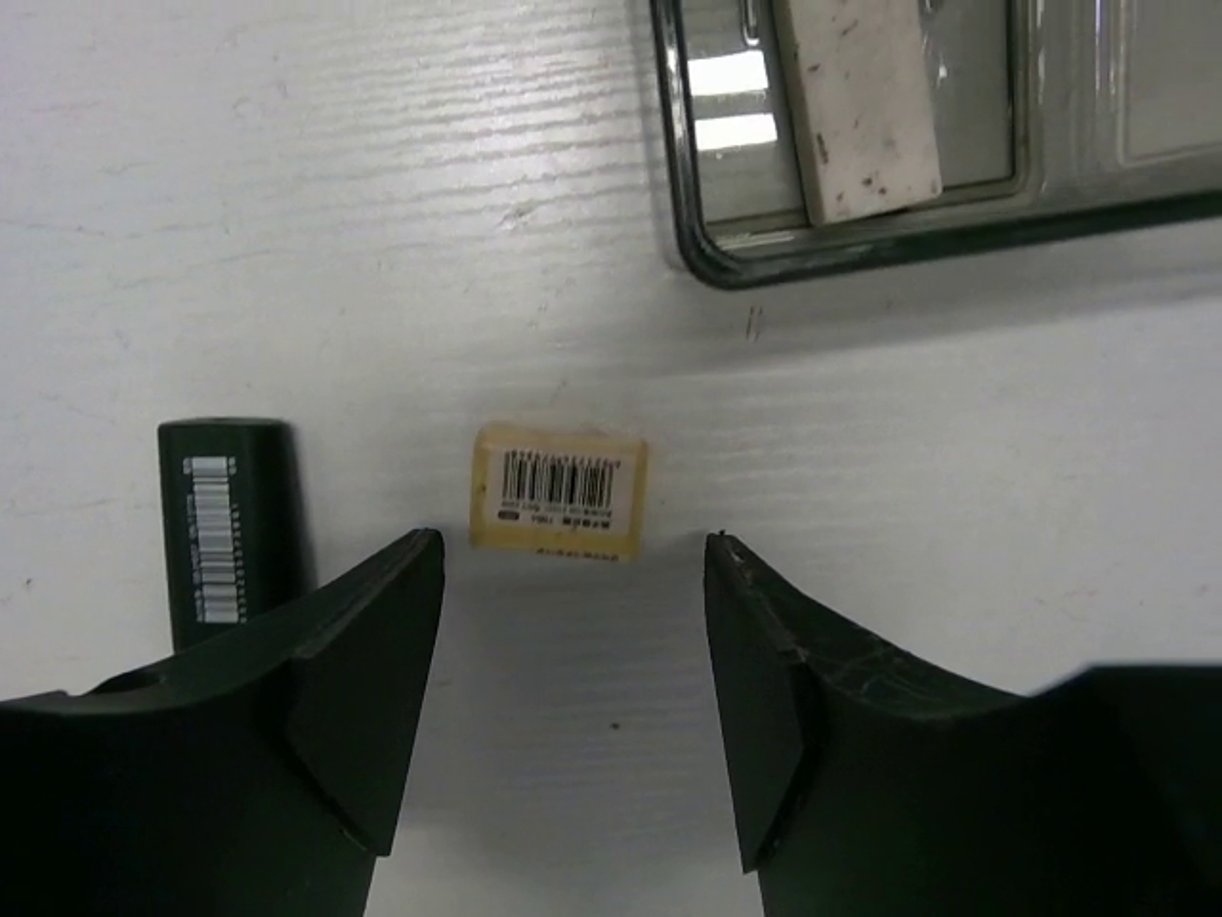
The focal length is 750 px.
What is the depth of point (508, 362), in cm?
14.6
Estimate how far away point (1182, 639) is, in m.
0.158
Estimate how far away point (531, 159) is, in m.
0.137
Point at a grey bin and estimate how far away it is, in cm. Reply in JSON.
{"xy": [860, 245], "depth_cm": 13.9}
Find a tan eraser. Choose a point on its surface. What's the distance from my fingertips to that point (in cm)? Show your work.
Where the fingertips would meet: at (569, 550), depth ≈ 14.9 cm
Tan eraser: at (558, 493), depth ≈ 14.0 cm
Forward = object depth − fingertip depth = 14.0 − 14.9 = -0.9 cm
Right of the fingertips ≈ -0.2 cm
Down from the fingertips ≈ -1.2 cm
Distance = √(forward² + right² + down²) = √((-0.9)² + (-0.2)² + (-1.2)²) = 1.5 cm
